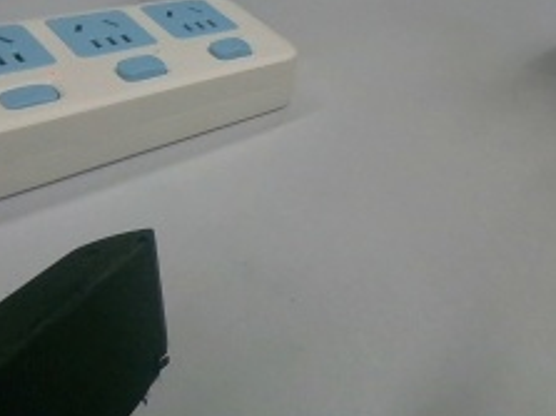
1. From where the camera sits, does the spot at pixel (145,83) lie nearer than the spot at pixel (370,133)?
yes
2. Taking 100 millimetres as the threshold, is the strip located at (46,88) beyond it from the camera?
yes
3. Distance of the spot at pixel (130,255) from the lens?
82 millimetres
4. please estimate depth for the spot at pixel (529,185)
255 millimetres
5. Assess if the spot at pixel (397,277) is at a larger distance from the camera than the spot at pixel (335,123).
no
